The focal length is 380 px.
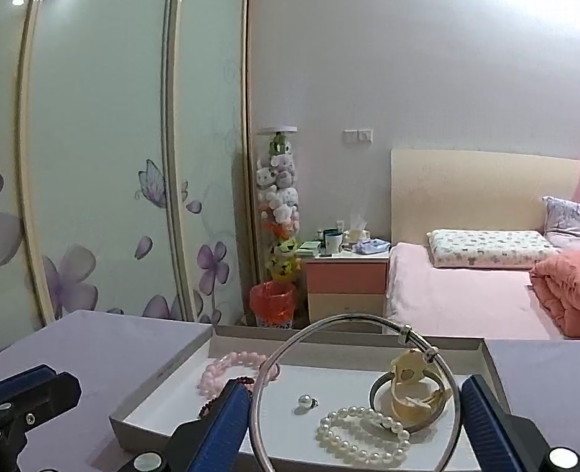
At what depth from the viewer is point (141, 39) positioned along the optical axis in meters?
1.37

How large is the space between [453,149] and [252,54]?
1427mm

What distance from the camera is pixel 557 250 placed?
158.6cm

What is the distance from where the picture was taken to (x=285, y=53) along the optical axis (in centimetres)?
229.7

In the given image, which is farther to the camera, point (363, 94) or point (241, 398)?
point (363, 94)

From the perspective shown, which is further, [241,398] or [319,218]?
[319,218]

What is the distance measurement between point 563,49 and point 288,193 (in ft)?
6.60

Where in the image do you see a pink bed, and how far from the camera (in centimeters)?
(481, 280), 152.4 centimeters

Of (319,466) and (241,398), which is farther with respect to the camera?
(319,466)

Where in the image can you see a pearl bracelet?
(363,435)

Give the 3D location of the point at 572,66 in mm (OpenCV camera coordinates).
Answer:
(1712, -1175, 1775)

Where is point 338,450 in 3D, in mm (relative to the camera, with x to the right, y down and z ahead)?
(34, 170, 269)

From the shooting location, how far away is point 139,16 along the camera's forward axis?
4.355 ft

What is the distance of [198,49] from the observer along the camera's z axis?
1778mm

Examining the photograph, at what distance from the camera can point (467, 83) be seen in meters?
2.01

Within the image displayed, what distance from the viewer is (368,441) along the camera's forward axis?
27.7cm

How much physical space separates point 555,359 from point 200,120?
6.106 feet

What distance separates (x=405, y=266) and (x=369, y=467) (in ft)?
5.38

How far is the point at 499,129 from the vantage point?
199.8 cm
